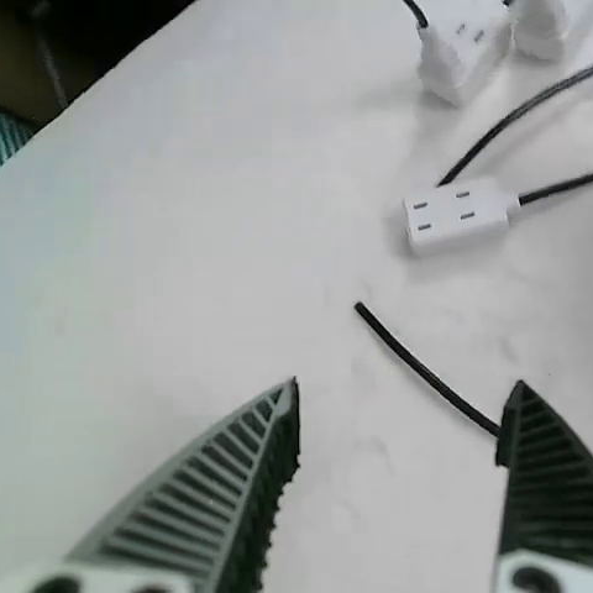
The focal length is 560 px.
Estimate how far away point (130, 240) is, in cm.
34.4
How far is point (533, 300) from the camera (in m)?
0.26
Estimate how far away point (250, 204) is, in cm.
31.5
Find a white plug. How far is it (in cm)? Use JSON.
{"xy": [452, 215], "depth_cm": 25.8}
